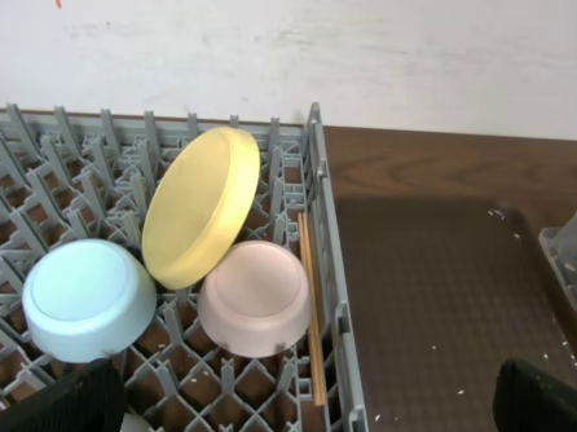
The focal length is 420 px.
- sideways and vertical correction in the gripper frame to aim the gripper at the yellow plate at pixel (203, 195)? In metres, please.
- left 0.095 m and down 0.072 m
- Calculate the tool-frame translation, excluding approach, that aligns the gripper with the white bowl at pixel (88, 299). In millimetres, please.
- left 190 mm and down 143 mm
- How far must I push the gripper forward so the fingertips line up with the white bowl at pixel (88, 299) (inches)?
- 9.3 in
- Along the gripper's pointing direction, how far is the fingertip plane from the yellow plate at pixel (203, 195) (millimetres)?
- 305 mm
